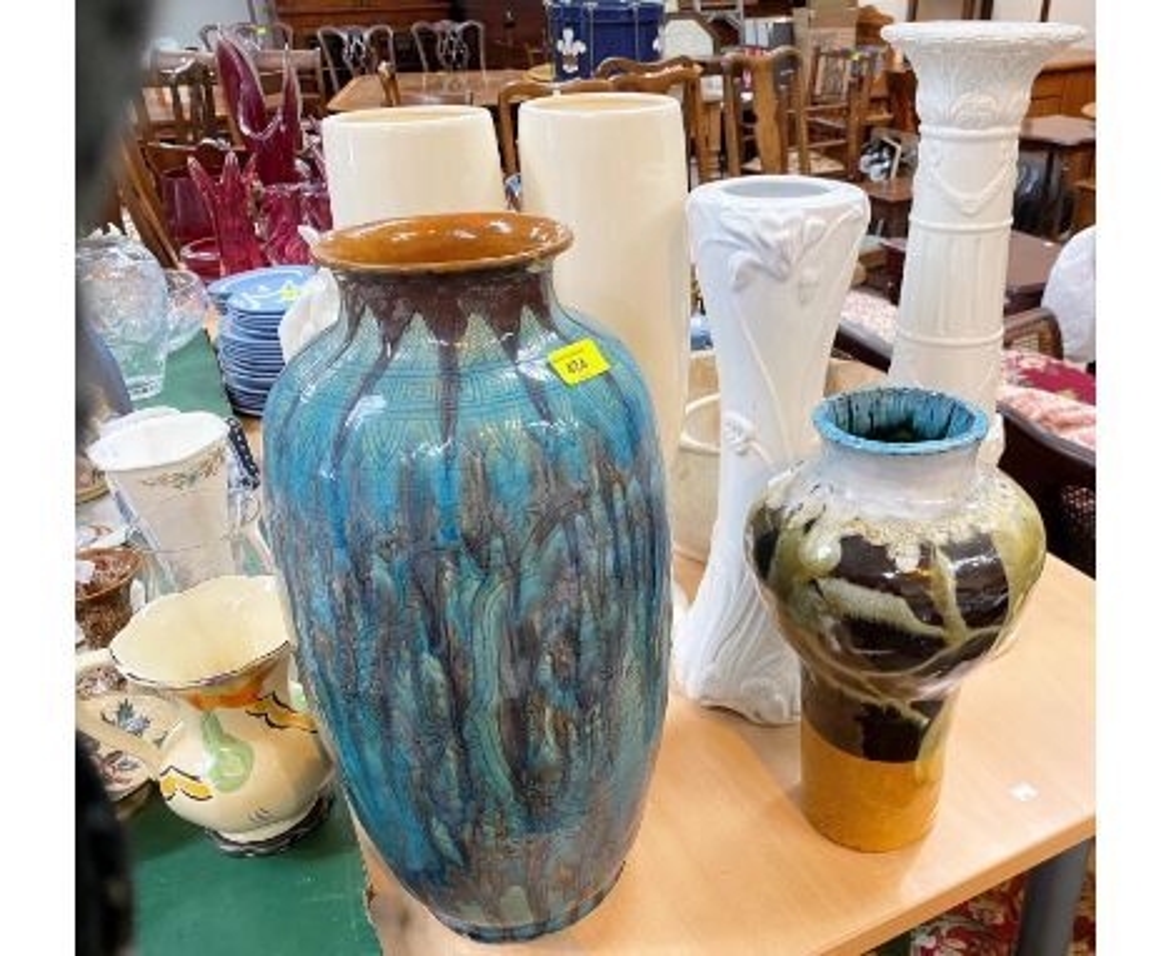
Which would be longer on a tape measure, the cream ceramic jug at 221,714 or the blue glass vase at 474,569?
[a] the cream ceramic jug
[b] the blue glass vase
[b] the blue glass vase

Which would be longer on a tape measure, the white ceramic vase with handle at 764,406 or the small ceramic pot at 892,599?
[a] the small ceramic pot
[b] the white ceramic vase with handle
[b] the white ceramic vase with handle

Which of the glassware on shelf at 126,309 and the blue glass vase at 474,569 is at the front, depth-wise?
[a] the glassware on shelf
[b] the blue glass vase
[b] the blue glass vase

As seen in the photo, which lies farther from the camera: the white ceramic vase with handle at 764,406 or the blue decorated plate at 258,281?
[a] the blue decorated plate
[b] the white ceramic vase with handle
[a] the blue decorated plate

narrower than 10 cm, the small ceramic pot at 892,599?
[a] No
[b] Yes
[a] No

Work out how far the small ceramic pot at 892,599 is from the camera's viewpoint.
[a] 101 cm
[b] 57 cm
[a] 101 cm

